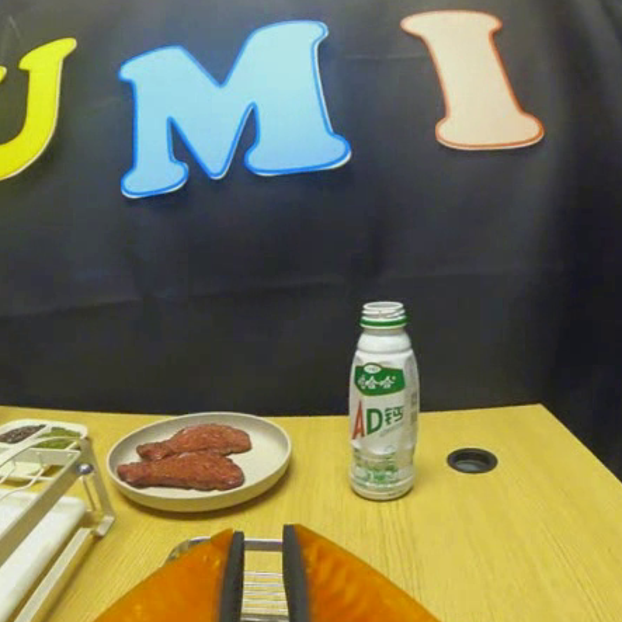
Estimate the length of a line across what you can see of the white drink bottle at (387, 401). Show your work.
Real span ~ 5.7 cm
Opposite edges: (348, 401), (419, 401)
Span in pixels = 419 - 348 = 71 px
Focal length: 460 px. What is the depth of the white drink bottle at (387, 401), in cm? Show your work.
Depth = focal length * real span / span in pixels = 460 * 5.7 / 71 = 36.9 cm
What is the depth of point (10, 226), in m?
0.644
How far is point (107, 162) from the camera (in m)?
0.601
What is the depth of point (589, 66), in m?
0.436
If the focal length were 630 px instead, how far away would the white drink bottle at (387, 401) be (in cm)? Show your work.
Depth = focal length * real span / span in pixels = 630 * 5.7 / 71 = 50.6 cm
